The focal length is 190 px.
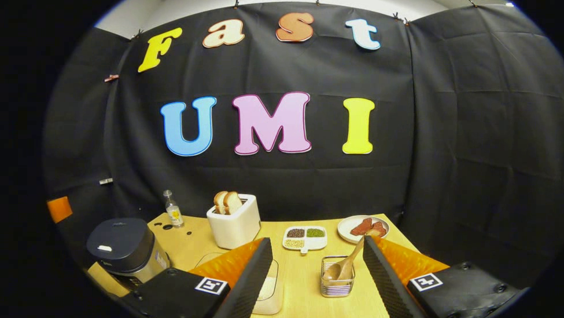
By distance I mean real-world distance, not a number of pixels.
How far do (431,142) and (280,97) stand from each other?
2.759 ft

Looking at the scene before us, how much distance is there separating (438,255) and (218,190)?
123.3 cm

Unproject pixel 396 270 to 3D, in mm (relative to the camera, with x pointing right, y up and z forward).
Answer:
(60, -73, 71)

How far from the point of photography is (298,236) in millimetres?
626

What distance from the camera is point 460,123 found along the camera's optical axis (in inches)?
22.41

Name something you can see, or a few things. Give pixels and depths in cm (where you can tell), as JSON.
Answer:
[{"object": "metal chopstick holder", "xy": [336, 286], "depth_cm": 30.0}, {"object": "wooden spoon", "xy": [347, 265], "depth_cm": 33.1}, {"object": "small white button", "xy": [104, 248]}, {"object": "white toaster", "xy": [235, 222], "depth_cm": 53.6}, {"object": "white rice container", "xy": [271, 292], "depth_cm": 35.0}, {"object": "small bottle", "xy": [173, 211], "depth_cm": 66.9}]

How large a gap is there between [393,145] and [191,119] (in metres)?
1.05

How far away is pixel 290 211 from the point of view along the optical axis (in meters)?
0.87

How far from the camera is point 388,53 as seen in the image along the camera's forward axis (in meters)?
0.80

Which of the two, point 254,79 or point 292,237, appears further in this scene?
point 254,79

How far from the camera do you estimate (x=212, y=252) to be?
543mm

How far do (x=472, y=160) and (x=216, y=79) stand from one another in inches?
51.40

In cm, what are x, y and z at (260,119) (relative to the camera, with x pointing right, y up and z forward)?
(-10.3, 19.8, 81.5)

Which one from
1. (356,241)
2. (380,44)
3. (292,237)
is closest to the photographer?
(356,241)

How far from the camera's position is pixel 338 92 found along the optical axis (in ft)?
2.68

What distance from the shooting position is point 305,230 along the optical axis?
660 mm

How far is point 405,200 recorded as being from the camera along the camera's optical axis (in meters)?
0.89

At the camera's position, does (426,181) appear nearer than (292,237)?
No
